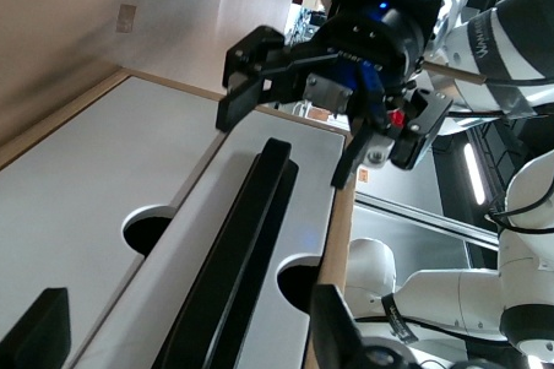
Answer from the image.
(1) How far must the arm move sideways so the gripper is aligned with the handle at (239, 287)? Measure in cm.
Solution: right by 1.8 cm
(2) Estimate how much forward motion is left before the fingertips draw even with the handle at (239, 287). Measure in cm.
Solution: 4.5 cm
